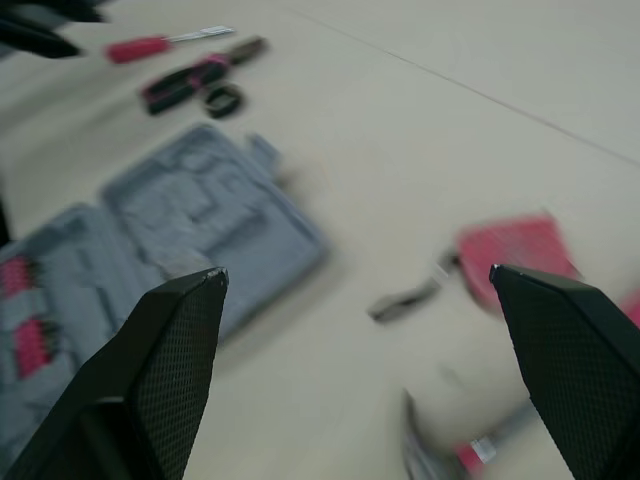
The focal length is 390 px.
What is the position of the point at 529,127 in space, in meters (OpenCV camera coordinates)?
(0.153, -0.083, 0.293)

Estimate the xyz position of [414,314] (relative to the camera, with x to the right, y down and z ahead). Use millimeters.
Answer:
(53, 43, 229)

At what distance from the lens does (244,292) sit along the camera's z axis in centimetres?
25.8

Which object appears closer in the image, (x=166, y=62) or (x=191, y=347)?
(x=191, y=347)

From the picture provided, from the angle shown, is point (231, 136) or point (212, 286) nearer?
point (212, 286)

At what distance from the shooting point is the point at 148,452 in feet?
0.199

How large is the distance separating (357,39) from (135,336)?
43.2cm

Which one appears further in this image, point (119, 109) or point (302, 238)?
point (119, 109)

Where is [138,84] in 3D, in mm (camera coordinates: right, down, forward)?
(-229, -192, 489)

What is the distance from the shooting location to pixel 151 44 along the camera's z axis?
19.99 inches

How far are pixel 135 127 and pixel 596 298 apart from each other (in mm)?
460

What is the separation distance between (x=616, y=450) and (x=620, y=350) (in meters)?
0.016

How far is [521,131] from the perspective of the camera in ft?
0.958

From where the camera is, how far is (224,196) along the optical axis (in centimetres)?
31.4

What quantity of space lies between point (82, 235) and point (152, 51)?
0.304 meters

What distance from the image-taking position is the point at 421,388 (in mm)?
204

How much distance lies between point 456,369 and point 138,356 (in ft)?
0.594

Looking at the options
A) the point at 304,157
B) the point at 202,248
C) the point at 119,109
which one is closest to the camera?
the point at 202,248

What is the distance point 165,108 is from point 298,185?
21.9cm

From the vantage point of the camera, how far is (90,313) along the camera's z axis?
271 millimetres

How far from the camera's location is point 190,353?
0.077 m

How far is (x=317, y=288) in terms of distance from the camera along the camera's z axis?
0.253 m

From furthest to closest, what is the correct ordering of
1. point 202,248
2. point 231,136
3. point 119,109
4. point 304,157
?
point 119,109 > point 231,136 > point 304,157 > point 202,248
